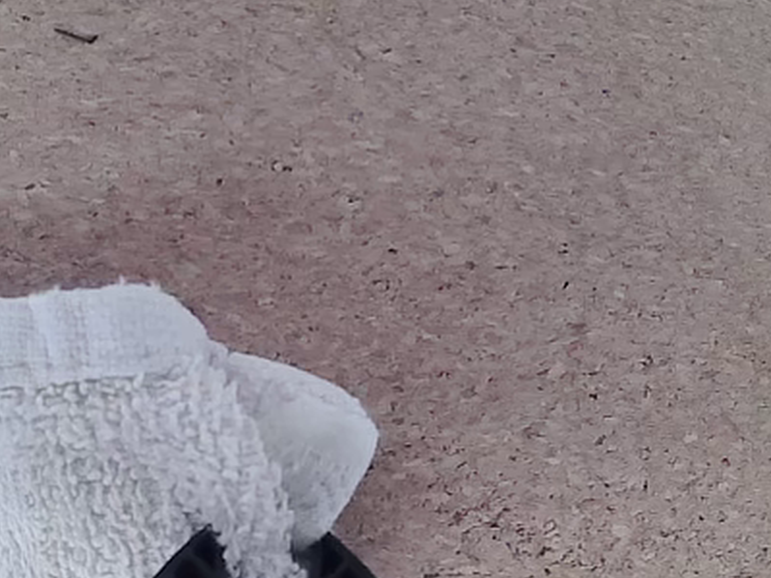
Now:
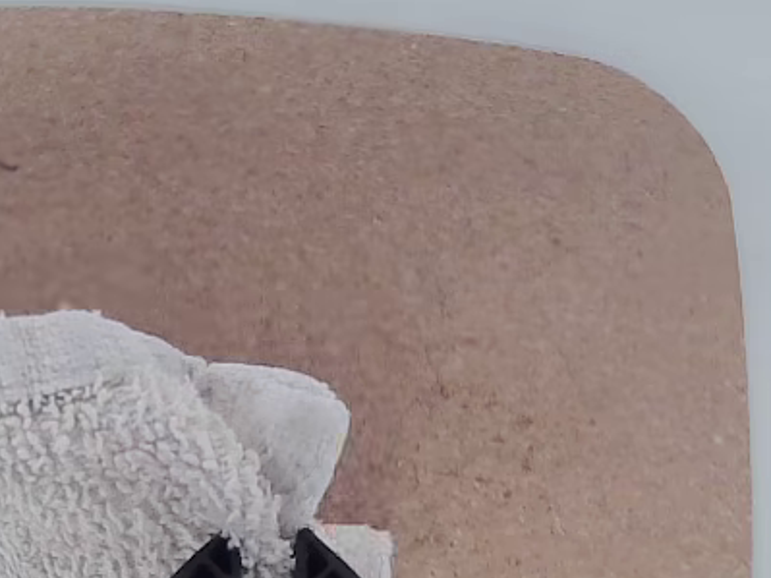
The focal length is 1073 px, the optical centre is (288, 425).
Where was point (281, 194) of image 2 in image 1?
[578, 94]
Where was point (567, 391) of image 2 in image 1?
out of view
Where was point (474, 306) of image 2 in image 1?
out of view
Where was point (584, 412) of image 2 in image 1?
out of view
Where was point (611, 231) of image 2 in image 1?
out of view
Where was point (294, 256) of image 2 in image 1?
[613, 208]
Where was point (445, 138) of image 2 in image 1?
out of view
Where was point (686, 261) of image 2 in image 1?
out of view
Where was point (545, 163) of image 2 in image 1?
out of view
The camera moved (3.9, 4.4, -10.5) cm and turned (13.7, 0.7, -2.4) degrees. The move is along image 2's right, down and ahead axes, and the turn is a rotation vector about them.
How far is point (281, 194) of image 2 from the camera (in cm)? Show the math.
Match in image 1: (578, 94)
Lens distortion: too large to triangulate
Depth: about 24.2 cm
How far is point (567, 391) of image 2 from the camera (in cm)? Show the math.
Match in image 1: out of view, so can't triangulate
Depth: about 23.4 cm
